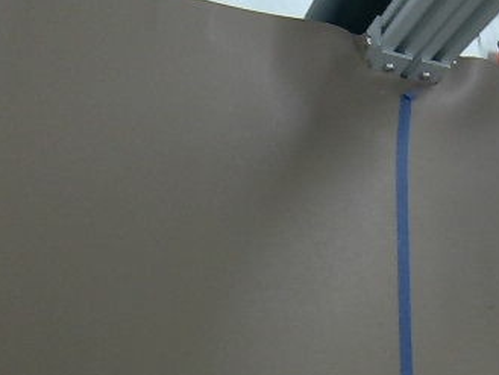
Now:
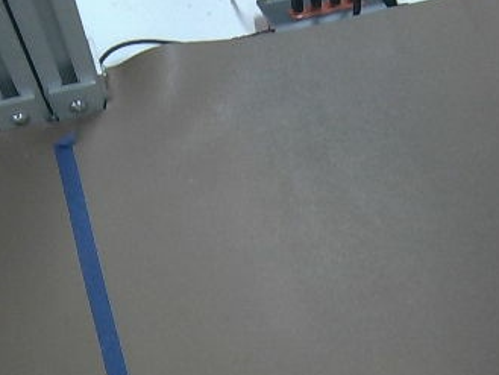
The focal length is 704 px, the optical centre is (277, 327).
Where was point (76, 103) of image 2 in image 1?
[426, 74]
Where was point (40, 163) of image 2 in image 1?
[386, 101]
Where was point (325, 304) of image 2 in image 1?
out of view
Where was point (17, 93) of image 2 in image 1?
[403, 51]
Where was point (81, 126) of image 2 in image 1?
[418, 89]
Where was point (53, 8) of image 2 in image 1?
[477, 18]
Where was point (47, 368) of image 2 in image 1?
[364, 239]
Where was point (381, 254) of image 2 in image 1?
out of view
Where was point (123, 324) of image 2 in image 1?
[414, 232]
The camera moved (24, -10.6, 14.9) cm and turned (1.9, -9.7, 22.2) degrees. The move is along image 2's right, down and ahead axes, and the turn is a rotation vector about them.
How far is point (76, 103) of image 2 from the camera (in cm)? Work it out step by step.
Same point in image 1: (426, 74)
Lens distortion: small
Without the rotation = (426, 74) rotated by (-1.9, 9.7, -22.2) degrees = (443, 29)
Shift in x = 443 - 76 = 367 px
Pixels from centre = 443 - 277 = 166 px
Depth = (focal length * move right - pixels from centre * move ahead) / shift = (704 * 24 - 166 * 14.9) / 367 = (16896 - 2473.4) / 367 = 14422.6 / 367 = 39.3 cm
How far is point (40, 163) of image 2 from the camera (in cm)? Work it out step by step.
Same point in image 1: (386, 101)
Lens distortion: small
Without the rotation = (386, 101) rotated by (-1.9, 9.7, -22.2) degrees = (415, 72)
Shift in x = 415 - 40 = 375 px
Pixels from centre = 415 - 277 = 138 px
Depth = (focal length * move right - pixels from centre * move ahead) / shift = (704 * 24 - 138 * 14.9) / 375 = (16896 - 2056.2) / 375 = 14839.8 / 375 = 39.6 cm
